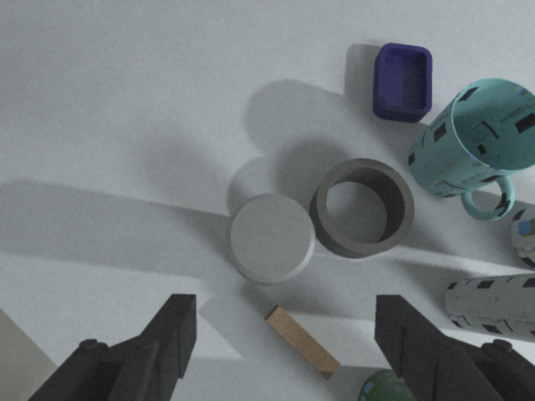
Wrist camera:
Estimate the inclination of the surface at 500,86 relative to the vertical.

Around 2 deg.

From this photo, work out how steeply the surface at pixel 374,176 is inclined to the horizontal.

Around 90 deg.

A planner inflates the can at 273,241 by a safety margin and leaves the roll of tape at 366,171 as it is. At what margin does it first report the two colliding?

Around 2.4 centimetres.

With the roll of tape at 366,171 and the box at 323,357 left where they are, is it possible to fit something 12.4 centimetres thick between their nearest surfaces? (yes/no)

No.

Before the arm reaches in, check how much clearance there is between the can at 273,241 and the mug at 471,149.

Around 15.1 centimetres.

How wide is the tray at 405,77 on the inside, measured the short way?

Around 4.9 centimetres.

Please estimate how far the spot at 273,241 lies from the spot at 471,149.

Around 28.6 centimetres.

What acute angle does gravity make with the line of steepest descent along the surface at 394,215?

Around 0 deg.

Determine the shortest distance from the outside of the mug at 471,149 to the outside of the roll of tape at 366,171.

Around 3.5 centimetres.

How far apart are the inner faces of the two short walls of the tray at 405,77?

Around 7.7 centimetres.

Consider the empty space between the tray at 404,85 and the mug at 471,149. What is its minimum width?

Around 1.5 centimetres.

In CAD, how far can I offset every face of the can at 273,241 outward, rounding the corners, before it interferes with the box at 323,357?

Around 1.9 centimetres.

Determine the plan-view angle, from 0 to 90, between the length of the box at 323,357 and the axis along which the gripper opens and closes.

Around 42 deg.

